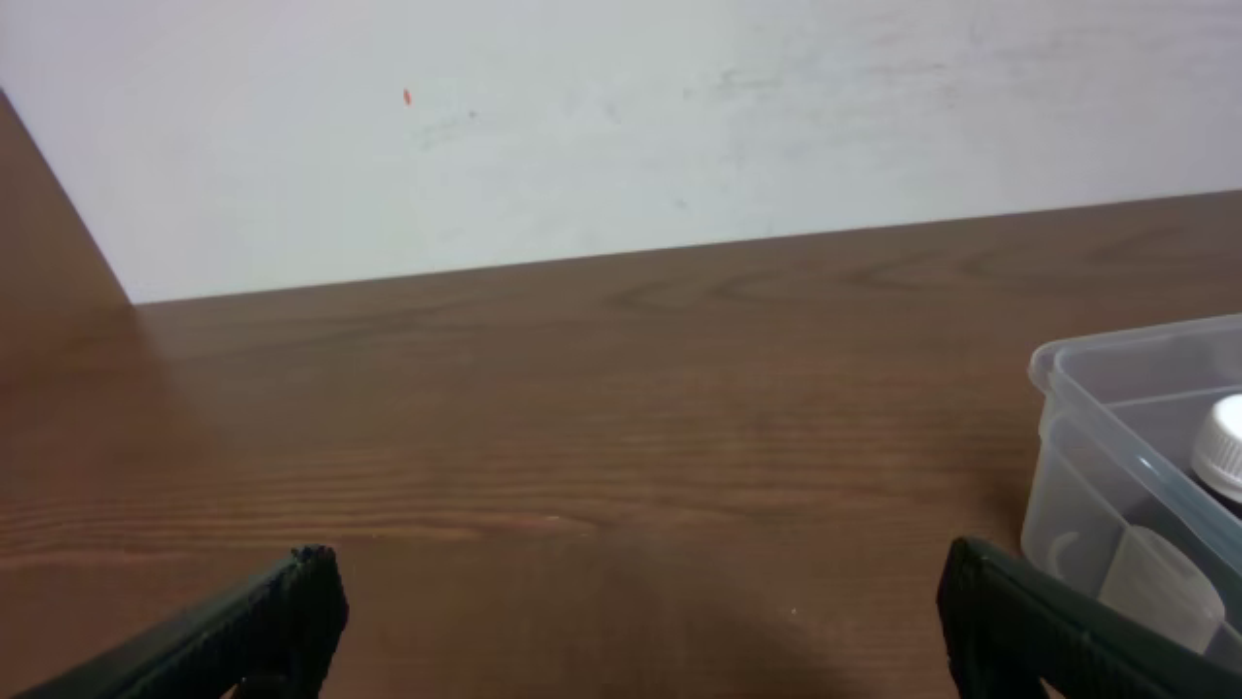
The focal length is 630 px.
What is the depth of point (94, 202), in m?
0.62
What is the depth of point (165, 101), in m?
0.56
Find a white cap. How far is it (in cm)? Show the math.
Position in the image: (1209, 457)
Endpoints: (1216, 404), (1216, 490)
Size in pixels = 490 - 404 = 86 px
Real size ~ 2.5 cm
Depth = focal length * real size / size in pixels = 630 * 2.5 / 86 = 18.3 cm
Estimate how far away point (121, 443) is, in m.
0.45
